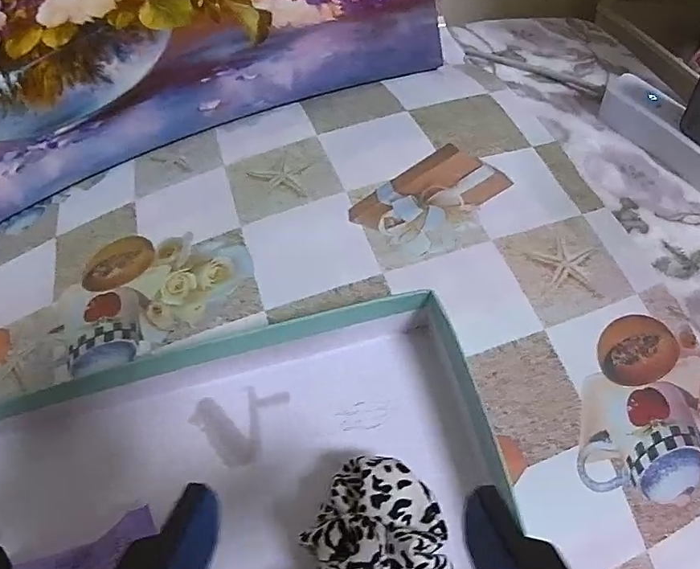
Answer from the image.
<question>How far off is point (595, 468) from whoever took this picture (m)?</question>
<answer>The camera is 0.200m from point (595, 468).</answer>
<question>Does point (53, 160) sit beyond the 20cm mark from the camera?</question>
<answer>Yes.</answer>
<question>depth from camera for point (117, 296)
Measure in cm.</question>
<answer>Depth: 27.8cm.</answer>
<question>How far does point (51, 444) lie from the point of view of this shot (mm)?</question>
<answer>It's 224mm away.</answer>
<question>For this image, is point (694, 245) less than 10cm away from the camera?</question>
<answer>No.</answer>
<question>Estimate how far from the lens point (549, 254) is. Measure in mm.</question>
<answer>269mm, roughly.</answer>
